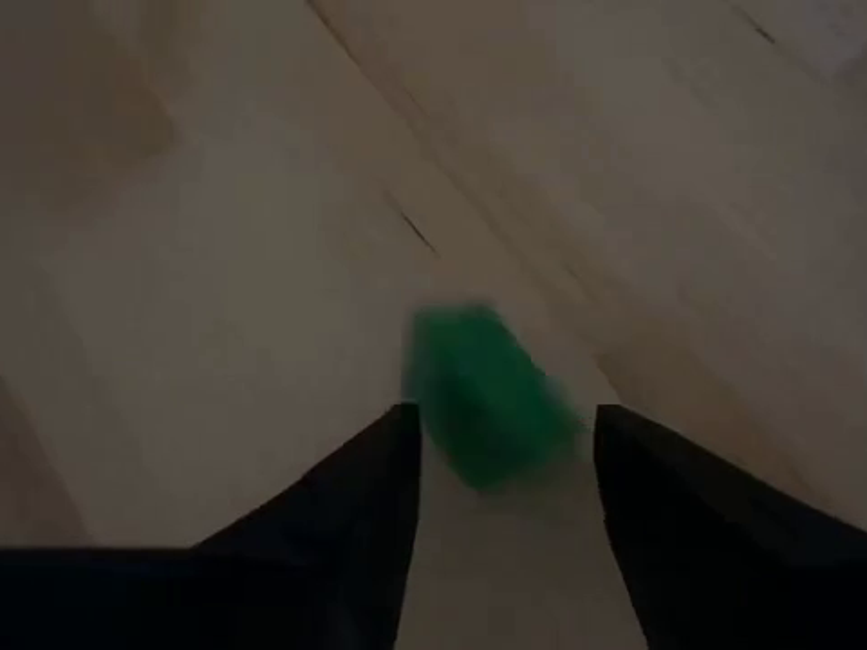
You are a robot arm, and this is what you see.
What's the approach-axis offset to the green block located at (468,363) from the fingertips, in centimeters?
Answer:
1.6cm.
What planar move lines the claw up with the green block located at (468,363), no forward motion, in centimeters?
Answer:
0.9cm to the left / 0.7cm up.
